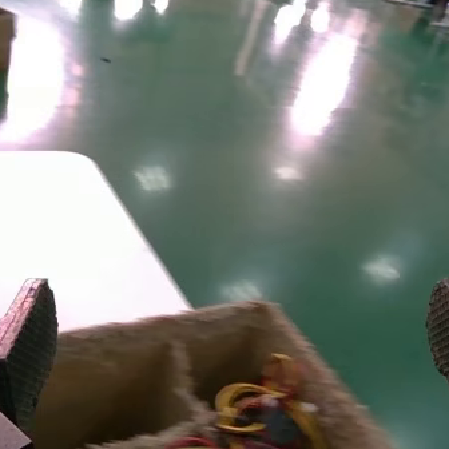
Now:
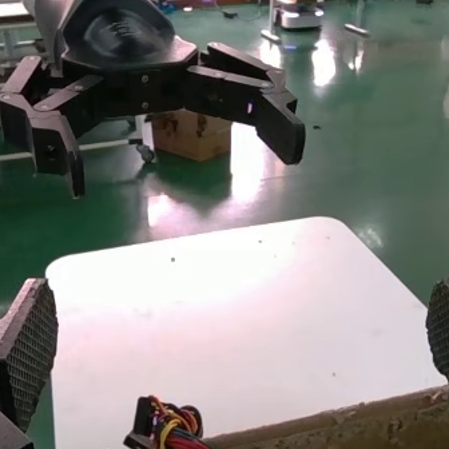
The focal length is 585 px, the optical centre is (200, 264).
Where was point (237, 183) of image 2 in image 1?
[12, 105]
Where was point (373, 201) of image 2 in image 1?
[155, 143]
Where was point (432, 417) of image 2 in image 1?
[78, 356]
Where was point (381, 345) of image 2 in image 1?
[106, 285]
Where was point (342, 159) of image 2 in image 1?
[129, 98]
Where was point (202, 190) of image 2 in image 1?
out of view
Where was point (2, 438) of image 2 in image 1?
on the gripper
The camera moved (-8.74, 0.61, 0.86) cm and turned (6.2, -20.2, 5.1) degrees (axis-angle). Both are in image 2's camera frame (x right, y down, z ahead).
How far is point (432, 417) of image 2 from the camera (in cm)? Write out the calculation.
Match in image 1: (78, 356)
Lens distortion: small
Corrected for the turn = (78, 356) rotated by (-6.2, 20.2, -5.1) degrees = (298, 423)
Parallax in x = 298 − 432 = -134 px
Pixels from centre = 298 − 200 = 98 px
Depth = (focal length × move right − pixels from centre × move ahead) ÷ parallax = (585 × (-8.74) − 98 × 0.86) ÷ (-134) = (-5112.9 − 84.28) ÷ (-134) = -5197.18 ÷ (-134) = 38.8 cm
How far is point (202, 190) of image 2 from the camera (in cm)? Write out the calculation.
Match in image 1: out of view, so can't triangulate
Depth by eye ≈ 271.2 cm
